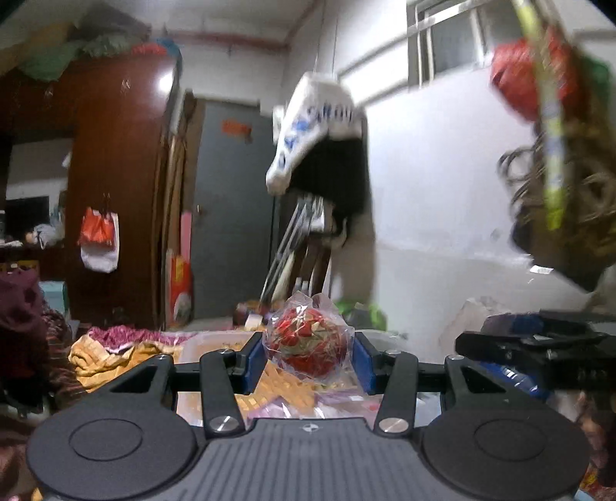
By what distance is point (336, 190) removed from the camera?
3.999ft

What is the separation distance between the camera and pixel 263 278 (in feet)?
8.982

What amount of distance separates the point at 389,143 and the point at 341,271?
0.709m

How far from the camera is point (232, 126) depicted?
7.601 ft

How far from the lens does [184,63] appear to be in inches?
83.81

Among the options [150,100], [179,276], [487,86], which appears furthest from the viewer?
[179,276]

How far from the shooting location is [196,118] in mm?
2264

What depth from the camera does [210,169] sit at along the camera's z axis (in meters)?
2.326

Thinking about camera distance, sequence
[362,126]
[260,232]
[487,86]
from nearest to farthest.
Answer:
[487,86]
[362,126]
[260,232]

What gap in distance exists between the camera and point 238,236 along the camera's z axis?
2.561 meters

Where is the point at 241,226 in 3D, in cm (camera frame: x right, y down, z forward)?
(-61.1, -42.6, 255.5)

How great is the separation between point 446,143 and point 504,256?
0.452 m

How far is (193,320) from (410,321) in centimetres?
203.7

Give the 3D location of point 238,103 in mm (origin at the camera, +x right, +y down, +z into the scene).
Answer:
(-685, -1669, 2412)

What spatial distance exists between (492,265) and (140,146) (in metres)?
2.310

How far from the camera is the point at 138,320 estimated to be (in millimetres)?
2000

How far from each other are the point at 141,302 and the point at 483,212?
7.479 feet

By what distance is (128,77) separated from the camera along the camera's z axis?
155.2 cm

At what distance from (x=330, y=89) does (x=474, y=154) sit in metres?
0.771

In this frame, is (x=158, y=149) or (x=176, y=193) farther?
(x=176, y=193)

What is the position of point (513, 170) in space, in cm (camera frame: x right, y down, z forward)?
(43.7, -21.9, 46.6)

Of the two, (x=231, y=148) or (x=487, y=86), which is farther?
(x=231, y=148)

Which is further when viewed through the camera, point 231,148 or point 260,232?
point 260,232
